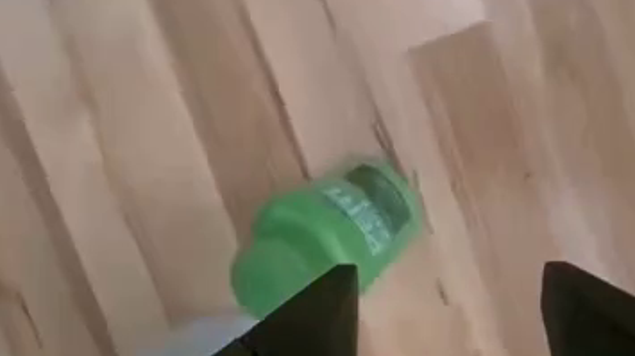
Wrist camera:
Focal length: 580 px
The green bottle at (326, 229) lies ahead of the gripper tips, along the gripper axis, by 4 centimeters.
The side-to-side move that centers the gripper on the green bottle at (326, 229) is 3 centimeters to the left.
